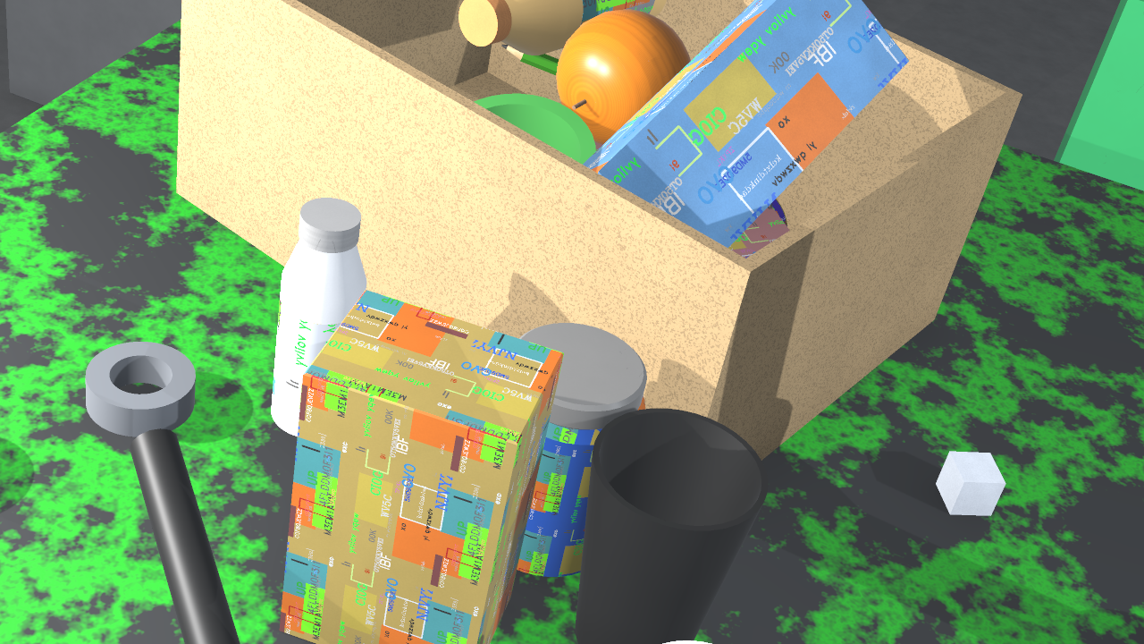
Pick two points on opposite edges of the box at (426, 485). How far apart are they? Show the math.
Physical size: about 10.8 cm
Opposite edges: (296, 457), (529, 508)
Size in the image = sqrt((529 - 296)^2 + (508 - 457)^2) = 239 px
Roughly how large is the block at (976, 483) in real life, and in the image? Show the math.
Physical size: about 3.9 cm
Opposite edges: (936, 482), (1004, 485)
Size in the image = sqrt((1004 - 936)^2 + (485 - 482)^2) = 68 px
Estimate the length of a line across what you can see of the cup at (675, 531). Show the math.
Physical size: about 7.2 cm
Opposite edges: (585, 522), (745, 538)
Size in the image = sqrt((745 - 585)^2 + (538 - 522)^2) = 161 px
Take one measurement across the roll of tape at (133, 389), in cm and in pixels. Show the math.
Physical size: about 5.4 cm
Opposite edges: (86, 389), (194, 389)
Size in the image = 194 - 86 = 108 px
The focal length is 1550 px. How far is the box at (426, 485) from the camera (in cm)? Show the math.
Depth = focal length * physical size / size in the image = 1550 * 10.8 / 239 = 70.0 cm
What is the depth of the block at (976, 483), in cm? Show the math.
Depth = focal length * physical size / size in the image = 1550 * 3.9 / 68 = 88.9 cm
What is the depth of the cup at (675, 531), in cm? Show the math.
Depth = focal length * physical size / size in the image = 1550 * 7.2 / 161 = 69.3 cm
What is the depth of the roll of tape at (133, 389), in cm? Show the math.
Depth = focal length * physical size / size in the image = 1550 * 5.4 / 108 = 77.5 cm
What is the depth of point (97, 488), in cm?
77.4
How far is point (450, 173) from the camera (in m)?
0.824
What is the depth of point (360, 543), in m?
0.675
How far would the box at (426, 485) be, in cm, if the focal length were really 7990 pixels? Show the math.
Depth = focal length * physical size / size in the image = 7990 * 10.8 / 239 = 361.1 cm
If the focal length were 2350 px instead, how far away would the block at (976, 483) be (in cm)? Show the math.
Depth = focal length * physical size / size in the image = 2350 * 3.9 / 68 = 134.8 cm
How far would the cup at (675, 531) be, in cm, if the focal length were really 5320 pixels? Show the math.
Depth = focal length * physical size / size in the image = 5320 * 7.2 / 161 = 237.9 cm
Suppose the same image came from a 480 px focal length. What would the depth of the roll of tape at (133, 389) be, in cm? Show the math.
Depth = focal length * physical size / size in the image = 480 * 5.4 / 108 = 24.0 cm
